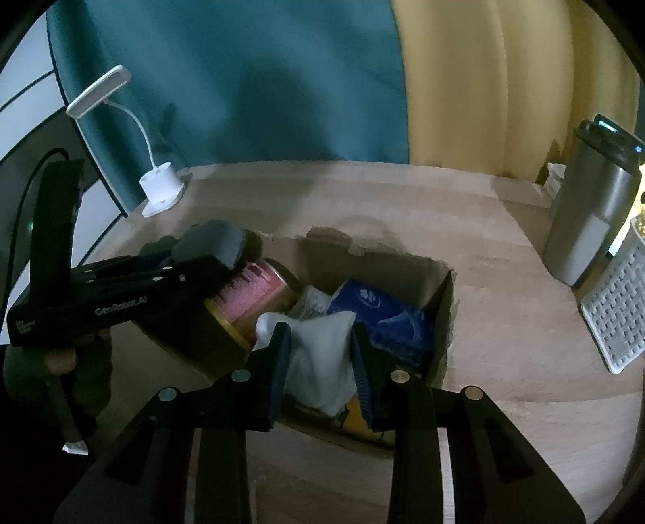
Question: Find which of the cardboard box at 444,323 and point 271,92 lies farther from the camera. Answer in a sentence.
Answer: Point 271,92 is the more distant one.

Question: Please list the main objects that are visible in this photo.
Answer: Box, can, white cloth-like item, blue package, lamp, tumbler, curtains, robotic arm

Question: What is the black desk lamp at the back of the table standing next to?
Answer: The desk lamp is white, not black; it stands by the teal curtain.

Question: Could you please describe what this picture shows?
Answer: A black gripper is positioned over an open box of assorted items on a wooden table, with another robotic arm to the left and curtains in the background.

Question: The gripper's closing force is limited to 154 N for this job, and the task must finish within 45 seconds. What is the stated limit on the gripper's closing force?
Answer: The gripper's closing force is limited to 154 N.

